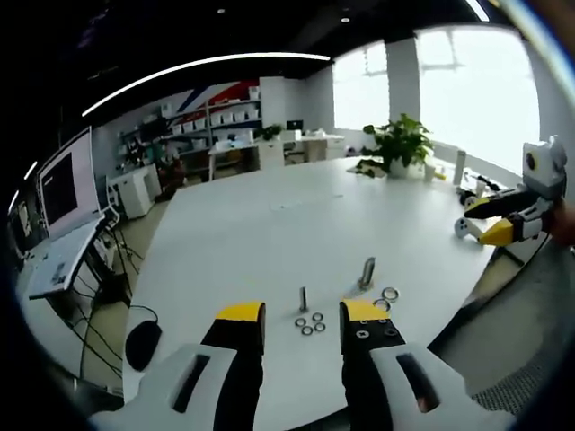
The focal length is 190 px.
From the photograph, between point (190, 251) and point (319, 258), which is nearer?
point (319, 258)

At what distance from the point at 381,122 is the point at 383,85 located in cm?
71.3

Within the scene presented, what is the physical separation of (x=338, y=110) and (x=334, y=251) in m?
4.263

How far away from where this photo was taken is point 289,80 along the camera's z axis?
179.75 inches

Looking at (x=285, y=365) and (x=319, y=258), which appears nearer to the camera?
(x=285, y=365)

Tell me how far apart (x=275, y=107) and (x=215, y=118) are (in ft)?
5.718

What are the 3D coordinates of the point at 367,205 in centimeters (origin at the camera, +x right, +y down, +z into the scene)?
(24.6, -5.0, 65.5)

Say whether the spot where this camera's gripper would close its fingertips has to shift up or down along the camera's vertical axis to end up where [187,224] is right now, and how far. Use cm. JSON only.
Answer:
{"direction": "up", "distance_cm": 2.9}

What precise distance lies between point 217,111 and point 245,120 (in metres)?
0.856

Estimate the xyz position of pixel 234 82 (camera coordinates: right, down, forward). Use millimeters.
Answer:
(-1830, -3860, 4108)

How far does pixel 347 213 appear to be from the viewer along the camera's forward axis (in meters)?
0.613

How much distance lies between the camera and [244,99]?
4444 millimetres

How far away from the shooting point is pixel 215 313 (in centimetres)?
29.7

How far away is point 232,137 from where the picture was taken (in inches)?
182.08

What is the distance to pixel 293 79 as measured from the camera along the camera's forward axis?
15.055ft

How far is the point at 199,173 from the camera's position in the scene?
4475mm

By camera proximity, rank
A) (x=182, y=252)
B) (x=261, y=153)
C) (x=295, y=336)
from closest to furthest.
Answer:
(x=295, y=336) < (x=182, y=252) < (x=261, y=153)

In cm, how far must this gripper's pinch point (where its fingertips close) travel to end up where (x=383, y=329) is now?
6.6

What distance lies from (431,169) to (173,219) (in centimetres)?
132.3

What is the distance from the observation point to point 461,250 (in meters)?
0.387

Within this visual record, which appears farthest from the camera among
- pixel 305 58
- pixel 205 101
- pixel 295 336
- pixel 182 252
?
pixel 205 101

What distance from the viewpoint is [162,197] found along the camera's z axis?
305.1 cm

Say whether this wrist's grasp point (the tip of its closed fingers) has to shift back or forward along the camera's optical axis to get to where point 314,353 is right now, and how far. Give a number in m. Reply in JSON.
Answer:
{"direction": "forward", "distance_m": 0.108}

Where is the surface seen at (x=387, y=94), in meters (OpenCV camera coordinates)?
(1.485, -2.101, 2.456)

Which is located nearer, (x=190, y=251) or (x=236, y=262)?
(x=236, y=262)

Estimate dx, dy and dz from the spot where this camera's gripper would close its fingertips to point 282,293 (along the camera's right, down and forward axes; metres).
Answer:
(-0.031, 0.092, 0.220)

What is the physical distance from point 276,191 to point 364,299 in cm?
61.7
